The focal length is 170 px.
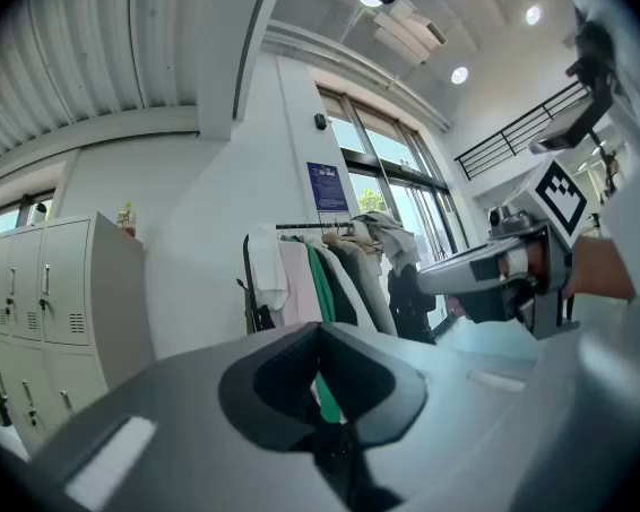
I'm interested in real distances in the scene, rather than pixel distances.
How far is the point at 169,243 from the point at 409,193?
3.350 m

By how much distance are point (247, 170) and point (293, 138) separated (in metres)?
0.548

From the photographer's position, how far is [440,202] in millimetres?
3312

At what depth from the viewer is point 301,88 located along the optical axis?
4.824 feet

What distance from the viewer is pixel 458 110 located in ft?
10.076

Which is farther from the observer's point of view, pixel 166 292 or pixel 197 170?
pixel 197 170

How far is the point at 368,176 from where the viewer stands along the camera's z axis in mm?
2174

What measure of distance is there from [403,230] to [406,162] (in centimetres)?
263.1

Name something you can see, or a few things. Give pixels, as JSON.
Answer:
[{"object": "balcony railing", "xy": [515, 133]}]

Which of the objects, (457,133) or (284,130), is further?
(457,133)

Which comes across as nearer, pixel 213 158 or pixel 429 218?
pixel 213 158

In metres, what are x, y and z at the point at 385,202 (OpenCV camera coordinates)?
(0.904, -0.730, 2.204)

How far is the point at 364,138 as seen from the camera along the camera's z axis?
227.9 centimetres

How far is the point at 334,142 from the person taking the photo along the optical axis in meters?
1.455

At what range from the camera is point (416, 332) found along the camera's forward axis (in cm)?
100.6

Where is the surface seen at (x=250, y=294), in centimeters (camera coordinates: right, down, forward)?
(-27.9, 15.8, 65.8)

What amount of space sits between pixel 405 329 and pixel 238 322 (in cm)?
104.3

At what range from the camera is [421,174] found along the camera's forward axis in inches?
115.06
